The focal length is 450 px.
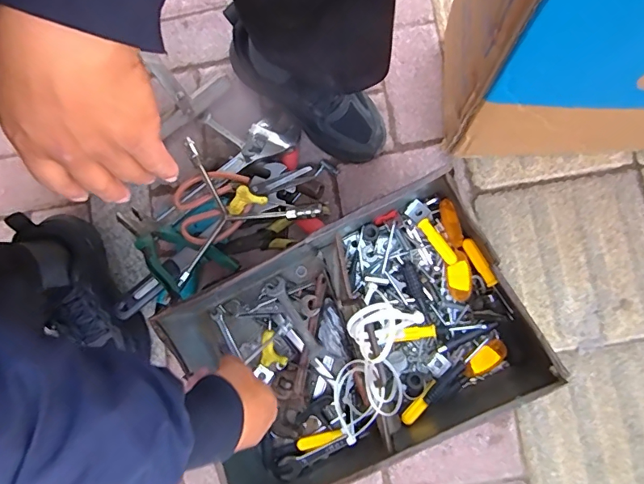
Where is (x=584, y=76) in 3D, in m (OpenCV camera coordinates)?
(0.219, -0.138, 0.363)

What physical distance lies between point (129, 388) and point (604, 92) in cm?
46.1

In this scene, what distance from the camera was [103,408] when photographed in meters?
0.325

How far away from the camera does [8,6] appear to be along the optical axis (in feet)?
0.740

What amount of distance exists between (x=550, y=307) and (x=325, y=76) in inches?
17.62

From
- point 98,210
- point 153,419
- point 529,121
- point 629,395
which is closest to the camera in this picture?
point 153,419

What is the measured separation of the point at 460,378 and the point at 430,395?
1.93 inches

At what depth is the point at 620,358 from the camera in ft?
1.976

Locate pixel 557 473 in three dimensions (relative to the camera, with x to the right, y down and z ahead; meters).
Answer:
(0.323, 0.315, 0.597)

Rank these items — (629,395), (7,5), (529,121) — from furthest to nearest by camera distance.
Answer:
(629,395)
(529,121)
(7,5)

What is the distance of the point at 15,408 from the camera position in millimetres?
298

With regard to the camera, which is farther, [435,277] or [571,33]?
[435,277]

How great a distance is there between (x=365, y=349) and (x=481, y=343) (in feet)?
0.664

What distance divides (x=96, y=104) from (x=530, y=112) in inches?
15.84

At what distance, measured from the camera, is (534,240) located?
0.641 meters

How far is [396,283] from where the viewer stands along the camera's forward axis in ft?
2.106

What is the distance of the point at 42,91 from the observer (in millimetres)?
259

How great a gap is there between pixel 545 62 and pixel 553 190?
333 millimetres

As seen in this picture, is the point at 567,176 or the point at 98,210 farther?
the point at 98,210

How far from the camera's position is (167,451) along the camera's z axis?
33.9 centimetres

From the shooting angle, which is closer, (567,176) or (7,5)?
(7,5)

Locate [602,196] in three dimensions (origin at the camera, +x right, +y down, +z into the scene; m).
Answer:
(0.409, -0.067, 0.633)

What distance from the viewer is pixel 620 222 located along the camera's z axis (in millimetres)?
624
